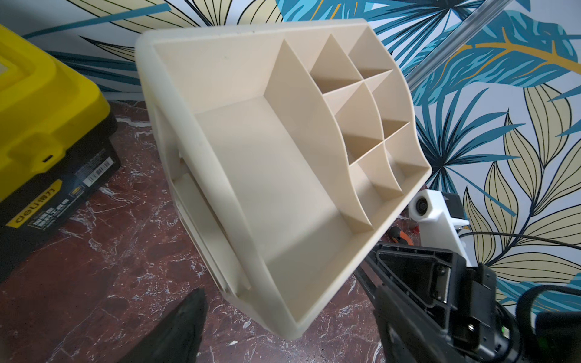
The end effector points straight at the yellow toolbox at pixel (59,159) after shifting 8 in to the left and 1 in up.
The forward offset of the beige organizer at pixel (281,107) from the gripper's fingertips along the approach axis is 5 in.
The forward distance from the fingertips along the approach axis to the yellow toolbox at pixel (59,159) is 4 in.
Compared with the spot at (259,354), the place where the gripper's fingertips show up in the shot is higher.
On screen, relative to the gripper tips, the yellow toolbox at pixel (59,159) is higher.
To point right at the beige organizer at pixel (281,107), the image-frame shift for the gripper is up.
